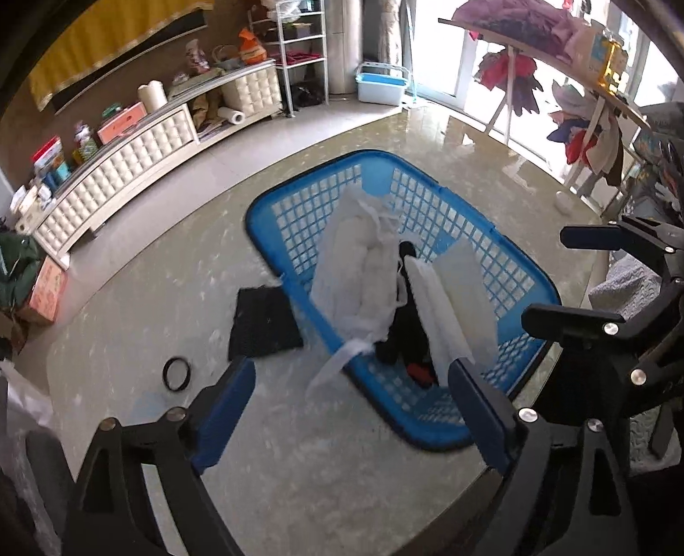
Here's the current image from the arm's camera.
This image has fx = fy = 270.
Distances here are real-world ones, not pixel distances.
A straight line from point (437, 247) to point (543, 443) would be 9.5 inches long.
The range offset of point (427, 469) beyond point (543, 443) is 6.4 inches.
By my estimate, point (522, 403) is 9.2 inches from the camera.
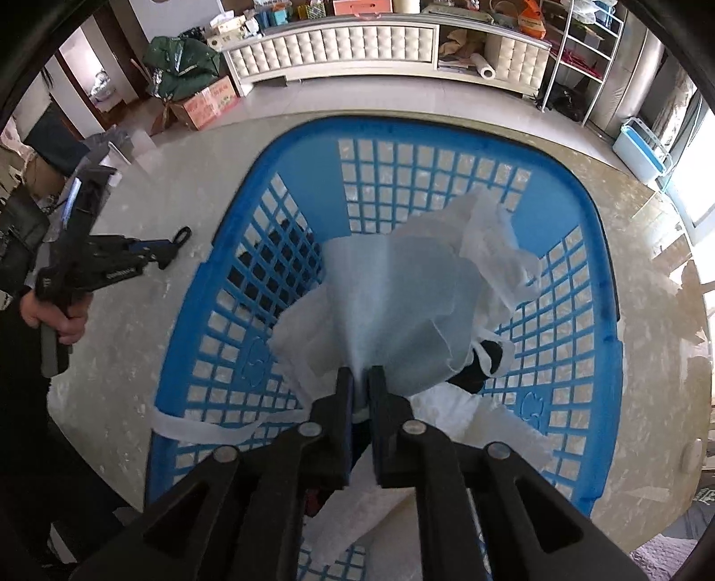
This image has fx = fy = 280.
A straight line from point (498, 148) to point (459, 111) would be 46.3 inches long.
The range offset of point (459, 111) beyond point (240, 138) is 23.7 inches.
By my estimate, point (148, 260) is 8.2 inches from the camera.
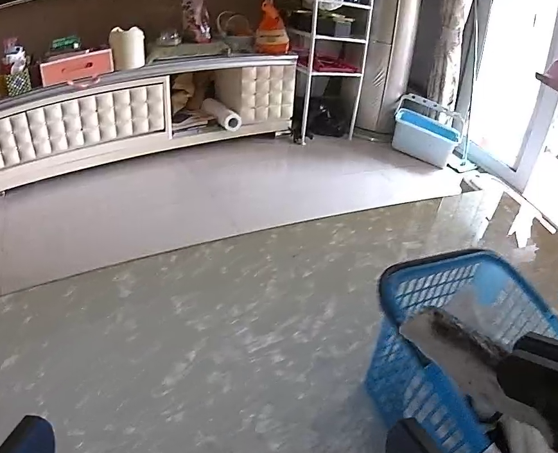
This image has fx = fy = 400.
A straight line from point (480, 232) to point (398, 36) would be 57.4 inches long.
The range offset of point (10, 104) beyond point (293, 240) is 21.8 inches.
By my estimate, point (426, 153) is 73.7 inches from the camera.
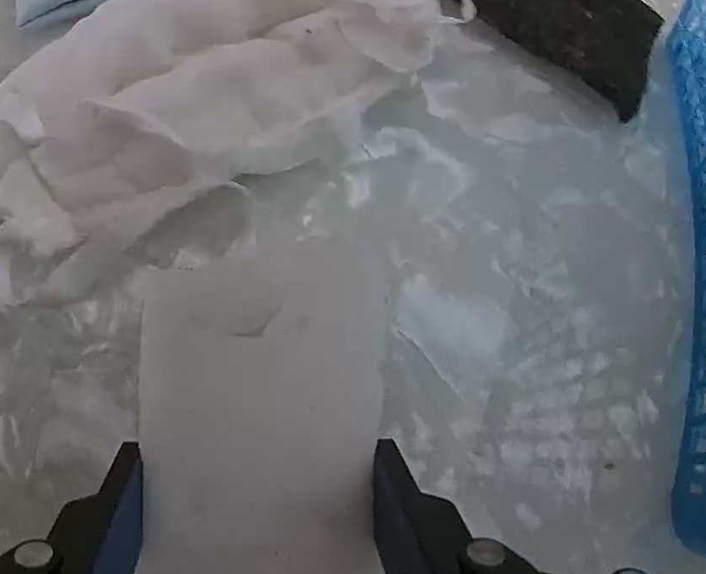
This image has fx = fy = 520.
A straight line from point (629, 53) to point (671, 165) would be 1.5 inches long.
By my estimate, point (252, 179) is 4.7 inches from the camera.
